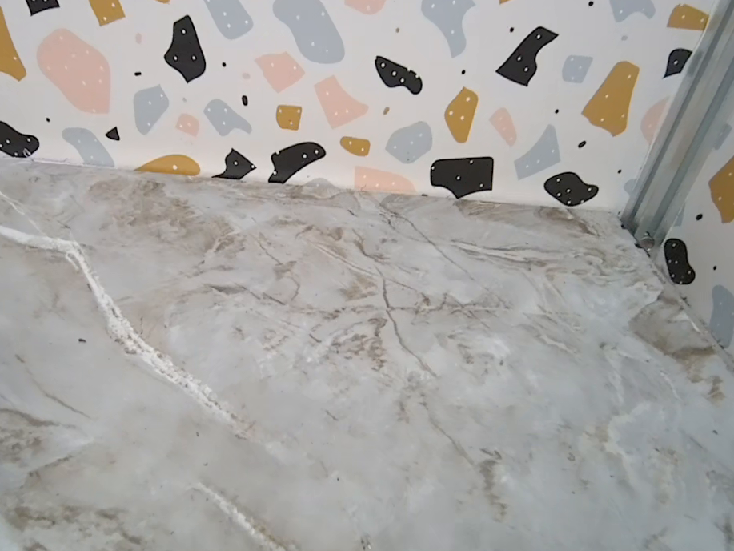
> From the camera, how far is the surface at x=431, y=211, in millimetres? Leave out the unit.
450
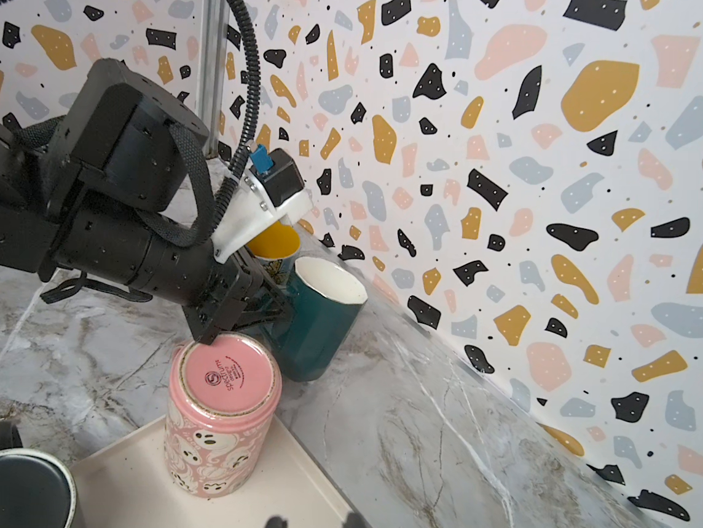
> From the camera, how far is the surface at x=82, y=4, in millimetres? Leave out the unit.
578
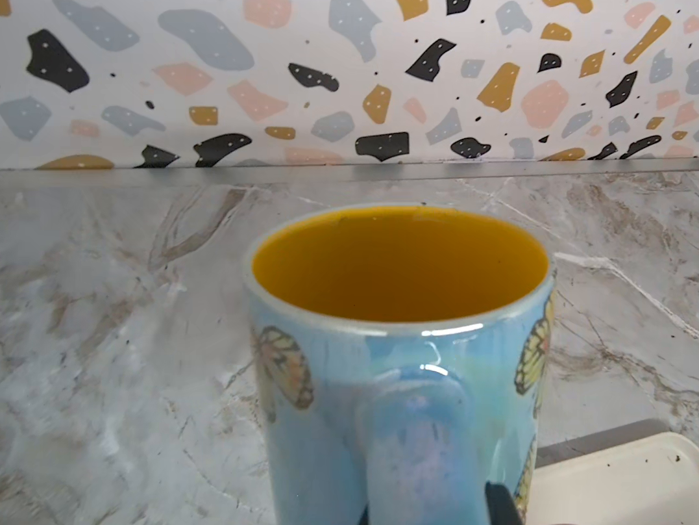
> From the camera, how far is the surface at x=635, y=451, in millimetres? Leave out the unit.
317
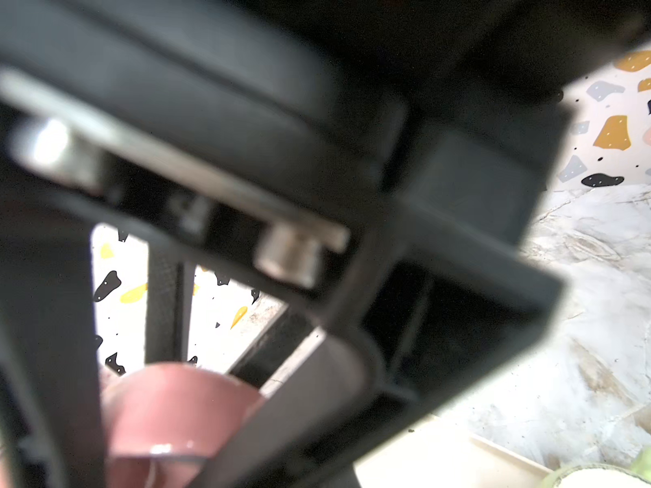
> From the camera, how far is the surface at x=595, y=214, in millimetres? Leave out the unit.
422
